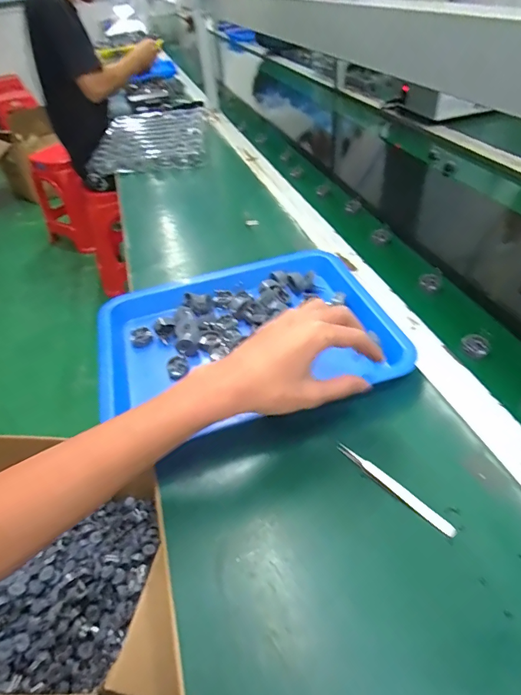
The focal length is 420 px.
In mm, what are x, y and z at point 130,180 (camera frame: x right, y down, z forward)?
(-320, -412, 1034)

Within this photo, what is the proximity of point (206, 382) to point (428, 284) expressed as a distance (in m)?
0.40

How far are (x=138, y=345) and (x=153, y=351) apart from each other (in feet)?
0.07

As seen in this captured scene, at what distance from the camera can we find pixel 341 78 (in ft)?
4.72

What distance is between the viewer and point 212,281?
57.5cm

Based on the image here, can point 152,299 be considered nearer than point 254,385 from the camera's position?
No

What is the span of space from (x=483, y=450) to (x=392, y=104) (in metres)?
1.13

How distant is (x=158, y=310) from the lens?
0.57 m

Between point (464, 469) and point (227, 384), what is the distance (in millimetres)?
222

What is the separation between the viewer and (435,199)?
176.9 cm

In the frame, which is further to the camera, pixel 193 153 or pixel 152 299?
pixel 193 153

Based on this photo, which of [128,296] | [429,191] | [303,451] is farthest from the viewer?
[429,191]

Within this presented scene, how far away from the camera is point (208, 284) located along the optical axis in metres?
0.57

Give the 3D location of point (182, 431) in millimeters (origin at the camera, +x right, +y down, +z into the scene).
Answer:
(-61, 66, 330)

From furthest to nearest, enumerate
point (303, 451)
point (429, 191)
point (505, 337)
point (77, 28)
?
point (429, 191), point (77, 28), point (505, 337), point (303, 451)

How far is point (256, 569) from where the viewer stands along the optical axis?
329 millimetres

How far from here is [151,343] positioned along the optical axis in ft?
1.76

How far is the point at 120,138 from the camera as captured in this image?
3.828 ft

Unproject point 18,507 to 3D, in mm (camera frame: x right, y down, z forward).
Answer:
(-179, 119, 311)

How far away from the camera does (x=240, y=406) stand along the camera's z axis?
326mm

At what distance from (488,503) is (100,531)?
32.54 inches

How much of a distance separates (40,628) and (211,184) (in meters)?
1.03

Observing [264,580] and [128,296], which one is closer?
[264,580]
